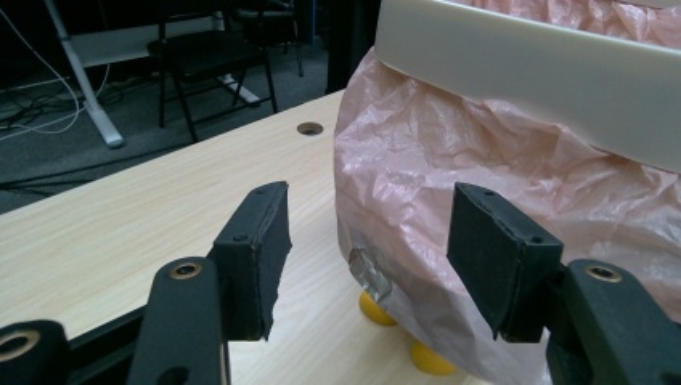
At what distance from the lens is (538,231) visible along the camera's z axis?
0.071 metres

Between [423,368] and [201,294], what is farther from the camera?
[423,368]

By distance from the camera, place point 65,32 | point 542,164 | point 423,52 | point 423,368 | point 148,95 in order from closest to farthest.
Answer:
point 542,164
point 423,52
point 423,368
point 65,32
point 148,95

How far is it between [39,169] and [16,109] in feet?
1.902

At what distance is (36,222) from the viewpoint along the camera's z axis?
437 millimetres

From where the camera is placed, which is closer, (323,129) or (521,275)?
(521,275)

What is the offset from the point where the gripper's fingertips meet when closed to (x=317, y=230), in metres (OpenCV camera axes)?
(-0.040, 0.041, 0.345)

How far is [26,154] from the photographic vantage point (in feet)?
5.090

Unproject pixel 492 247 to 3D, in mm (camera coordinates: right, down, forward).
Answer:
(33, 12, 76)

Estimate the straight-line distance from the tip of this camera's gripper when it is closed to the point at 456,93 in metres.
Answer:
0.076

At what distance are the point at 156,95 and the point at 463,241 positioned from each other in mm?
2345

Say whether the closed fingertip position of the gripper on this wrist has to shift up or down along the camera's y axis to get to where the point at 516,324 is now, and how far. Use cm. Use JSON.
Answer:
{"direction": "down", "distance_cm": 2.0}

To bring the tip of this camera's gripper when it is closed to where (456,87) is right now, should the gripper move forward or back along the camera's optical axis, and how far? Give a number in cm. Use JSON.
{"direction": "forward", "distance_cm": 3.8}

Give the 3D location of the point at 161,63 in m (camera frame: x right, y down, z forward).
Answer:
(-0.747, -0.542, 1.446)

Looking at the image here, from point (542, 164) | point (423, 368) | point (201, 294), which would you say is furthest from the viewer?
point (423, 368)

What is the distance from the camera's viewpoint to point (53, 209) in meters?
0.455

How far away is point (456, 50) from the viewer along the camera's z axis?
0.480ft

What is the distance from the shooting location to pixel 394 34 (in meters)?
0.164

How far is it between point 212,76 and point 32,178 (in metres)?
0.867

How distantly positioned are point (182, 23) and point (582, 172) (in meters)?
2.003

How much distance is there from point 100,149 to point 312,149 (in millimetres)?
1480

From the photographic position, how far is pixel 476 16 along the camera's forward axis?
0.137 metres

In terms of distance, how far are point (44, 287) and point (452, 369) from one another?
0.428m

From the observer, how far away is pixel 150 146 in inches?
65.56

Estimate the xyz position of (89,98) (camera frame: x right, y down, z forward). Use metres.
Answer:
(-1.283, -0.483, 1.766)

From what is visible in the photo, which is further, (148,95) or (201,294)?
(148,95)

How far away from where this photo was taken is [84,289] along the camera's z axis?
1.213ft
